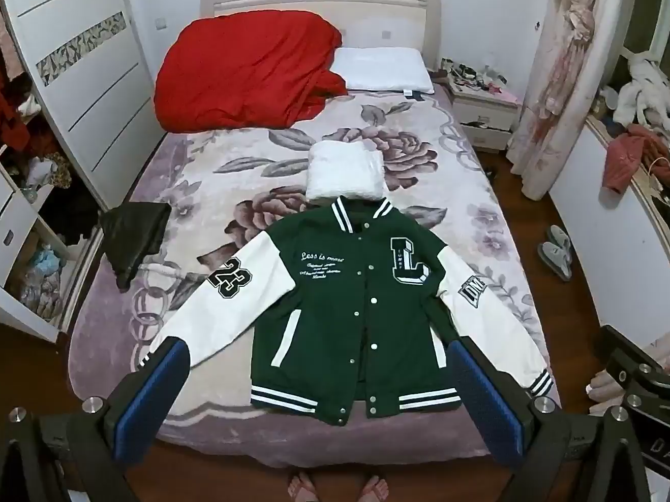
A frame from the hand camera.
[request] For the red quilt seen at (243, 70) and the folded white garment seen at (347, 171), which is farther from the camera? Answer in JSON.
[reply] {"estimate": "red quilt"}
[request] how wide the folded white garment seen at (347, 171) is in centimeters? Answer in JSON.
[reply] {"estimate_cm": 23.8}
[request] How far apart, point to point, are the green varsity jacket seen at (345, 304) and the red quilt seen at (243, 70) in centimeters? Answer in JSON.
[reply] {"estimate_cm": 108.6}
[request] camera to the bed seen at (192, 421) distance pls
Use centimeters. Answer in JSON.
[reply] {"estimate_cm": 60.1}
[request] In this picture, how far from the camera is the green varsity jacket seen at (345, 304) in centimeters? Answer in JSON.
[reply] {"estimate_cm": 72.5}
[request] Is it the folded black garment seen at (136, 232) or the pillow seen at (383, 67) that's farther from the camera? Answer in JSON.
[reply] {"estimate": "pillow"}
